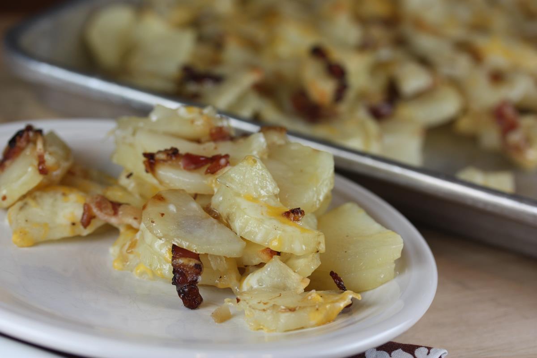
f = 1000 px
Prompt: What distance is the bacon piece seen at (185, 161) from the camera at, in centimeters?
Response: Maybe 36.6 cm.

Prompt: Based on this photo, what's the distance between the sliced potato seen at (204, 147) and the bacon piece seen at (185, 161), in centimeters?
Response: About 1.4 cm, straight-line.

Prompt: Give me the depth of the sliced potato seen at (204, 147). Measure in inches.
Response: 14.8 in or so.

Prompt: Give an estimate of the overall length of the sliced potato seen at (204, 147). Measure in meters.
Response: close to 0.050 m

